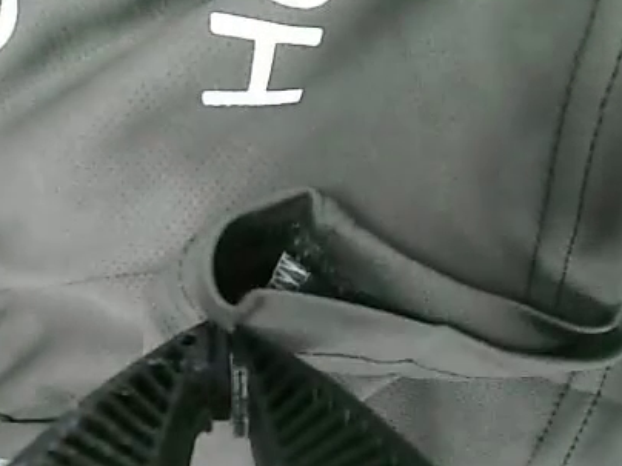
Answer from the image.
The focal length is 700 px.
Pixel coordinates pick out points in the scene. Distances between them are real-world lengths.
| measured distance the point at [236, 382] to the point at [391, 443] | 0.034 metres |
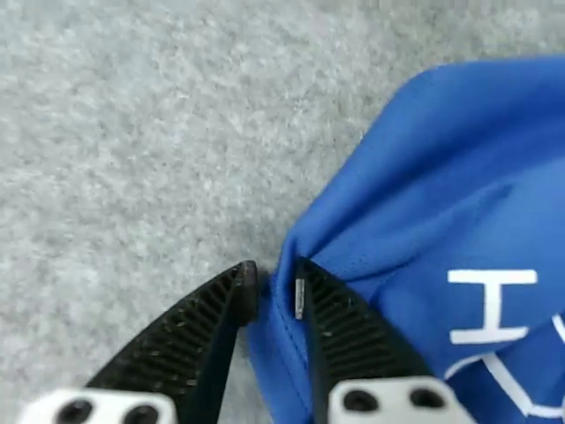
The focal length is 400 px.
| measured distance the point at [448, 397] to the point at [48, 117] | 0.125 metres |
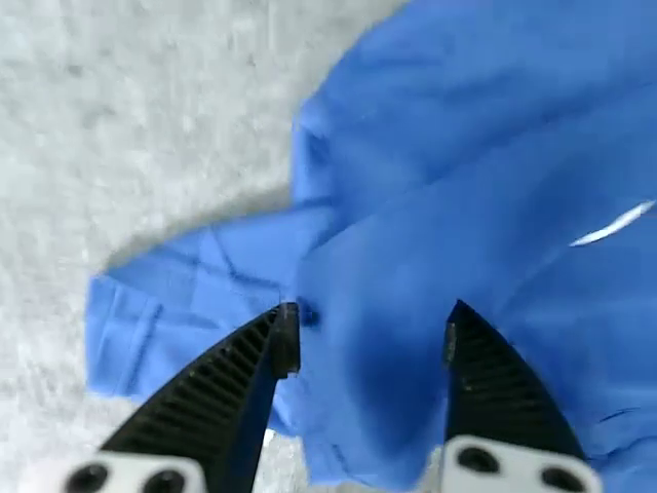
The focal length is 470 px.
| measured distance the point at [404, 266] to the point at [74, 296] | 0.120 metres |
